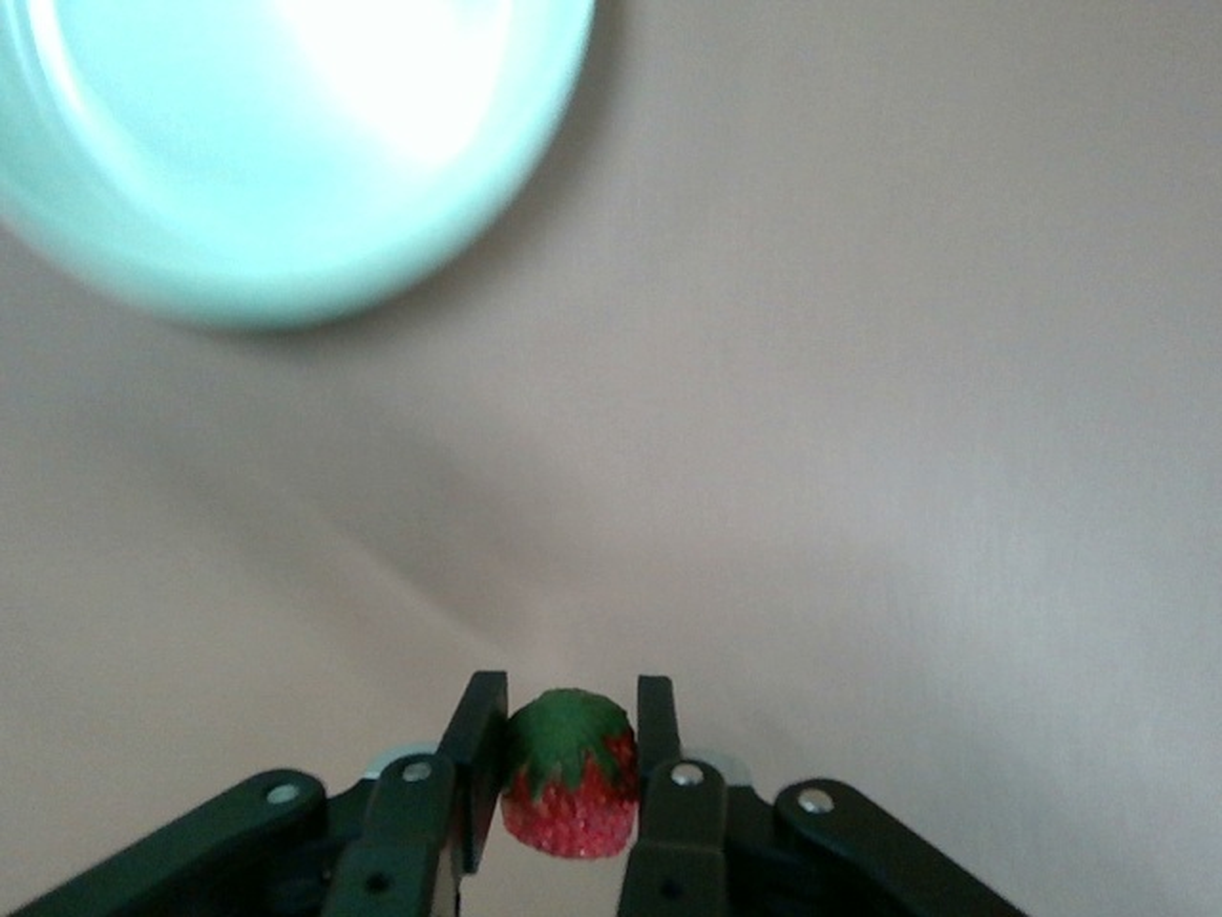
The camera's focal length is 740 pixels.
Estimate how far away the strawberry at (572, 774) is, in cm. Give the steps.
Actual size ≈ 2.9 cm
Endpoints: (564, 856), (581, 691)
Size in pixels = √((581 - 564)² + (856 - 691)²) = 166 px
Depth = focal length × actual size / size in pixels = 740 × 2.9 / 166 = 12.9 cm
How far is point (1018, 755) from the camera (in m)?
0.24
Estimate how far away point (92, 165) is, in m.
0.22
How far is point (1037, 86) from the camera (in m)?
0.22
